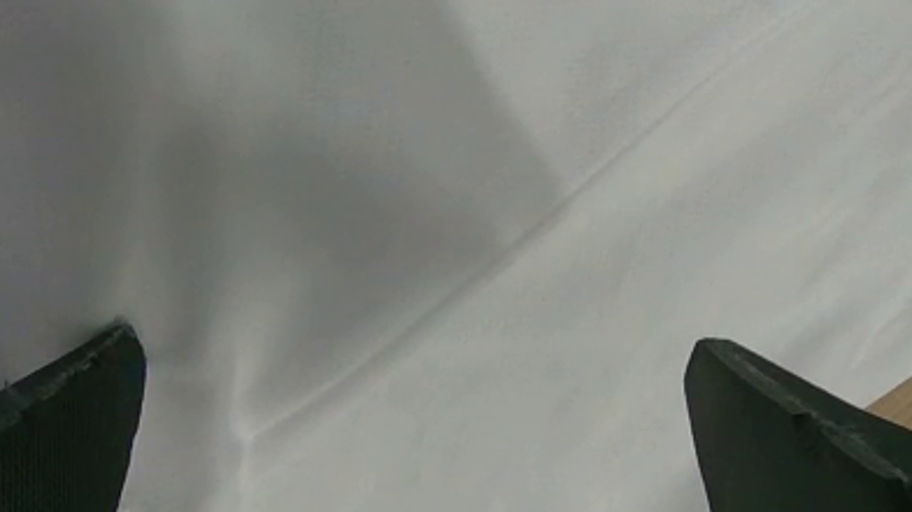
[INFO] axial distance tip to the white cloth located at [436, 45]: 1.4 in.
